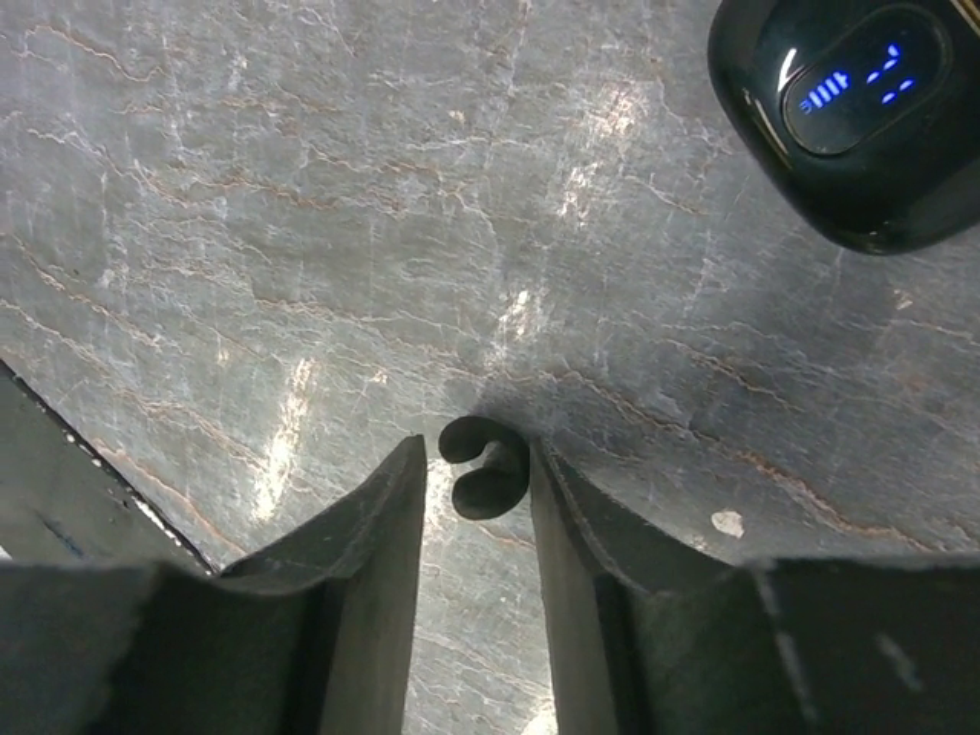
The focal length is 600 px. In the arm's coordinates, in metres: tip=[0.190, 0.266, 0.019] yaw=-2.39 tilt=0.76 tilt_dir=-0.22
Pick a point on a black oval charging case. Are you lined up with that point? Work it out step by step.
Black oval charging case: at (852, 95)
Spot straight below the gripper: (492, 443)
Offset right in the image ≈ 0.070 m
Offset up in the image ≈ 0.075 m
Image right, in the arm's axes = (cos(yaw), sin(yaw)) = (cos(-2.39), sin(-2.39)) = (-0.731, -0.683)
Image up, in the arm's axes = (-sin(yaw), cos(yaw)) = (0.683, -0.731)
Move = offset right × image right + offset up × image up = 0.070 × (-0.731, -0.683) + 0.075 × (0.683, -0.731) = (0.000, -0.103) m
Goal = tip + move = (0.190, 0.266) + (0.000, -0.103) = (0.190, 0.163) m
Distance to move = √(0.000² + (-0.103)²) = 0.103 m
Lined up (within 0.02 m)? 0.103 ≥ 0.02, so no
